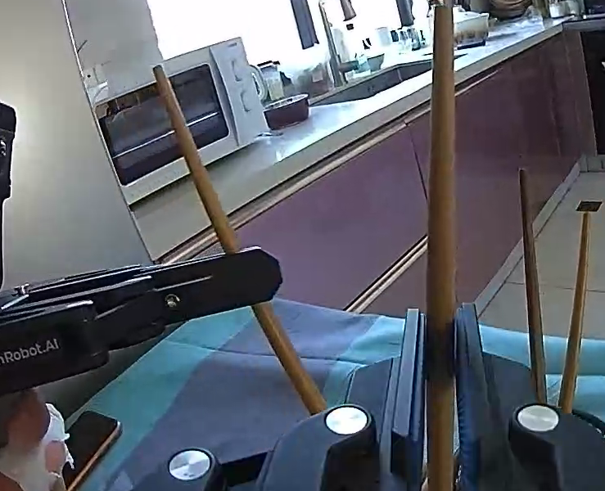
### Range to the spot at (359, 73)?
The spot at (359, 73) sits about 169.9cm away.

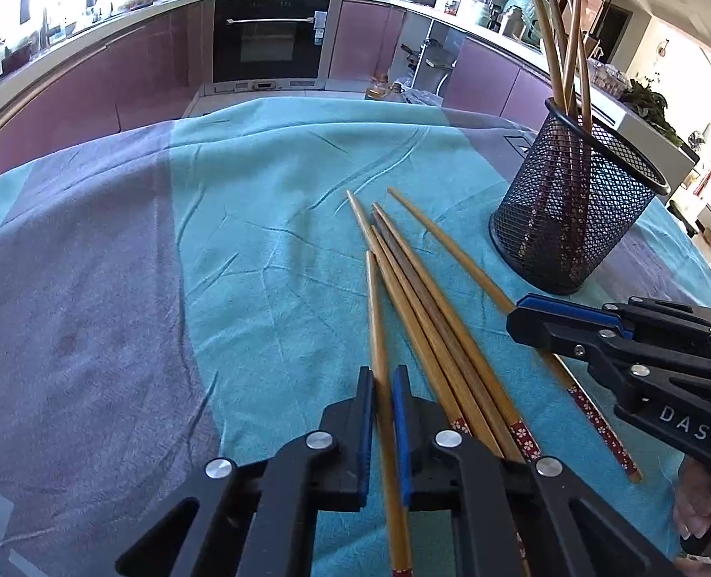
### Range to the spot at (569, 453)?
The spot at (569, 453) sits about 11.2cm away.

